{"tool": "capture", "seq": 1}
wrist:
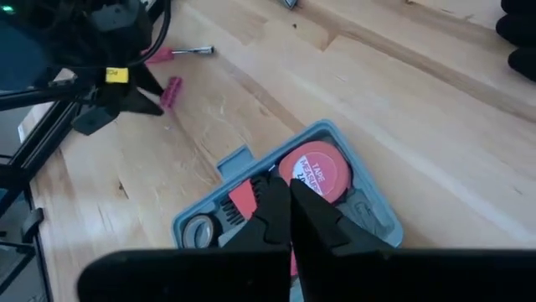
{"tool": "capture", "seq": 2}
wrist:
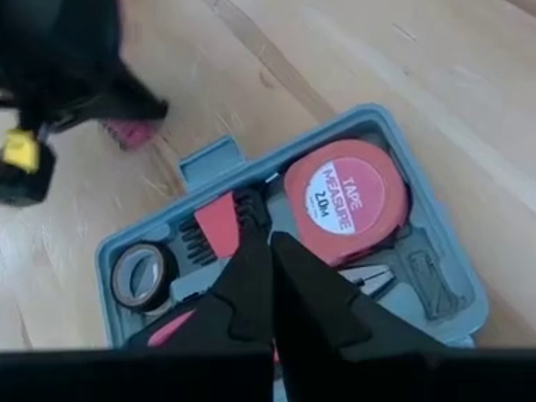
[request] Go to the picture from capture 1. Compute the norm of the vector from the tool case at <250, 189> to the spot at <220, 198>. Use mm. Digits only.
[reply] 40
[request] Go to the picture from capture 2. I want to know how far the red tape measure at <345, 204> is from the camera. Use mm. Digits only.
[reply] 232
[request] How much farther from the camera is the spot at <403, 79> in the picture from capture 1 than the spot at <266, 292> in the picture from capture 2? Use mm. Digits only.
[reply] 177
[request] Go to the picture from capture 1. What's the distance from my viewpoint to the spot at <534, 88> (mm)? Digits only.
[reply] 205
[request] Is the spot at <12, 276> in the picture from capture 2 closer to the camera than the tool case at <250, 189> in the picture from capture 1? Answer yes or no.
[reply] No.
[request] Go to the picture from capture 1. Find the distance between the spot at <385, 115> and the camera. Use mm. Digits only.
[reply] 250
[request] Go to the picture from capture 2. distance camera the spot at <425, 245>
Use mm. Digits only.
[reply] 227
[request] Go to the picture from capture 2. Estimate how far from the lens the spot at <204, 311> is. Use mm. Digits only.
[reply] 68
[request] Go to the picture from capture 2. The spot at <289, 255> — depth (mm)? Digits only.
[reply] 91
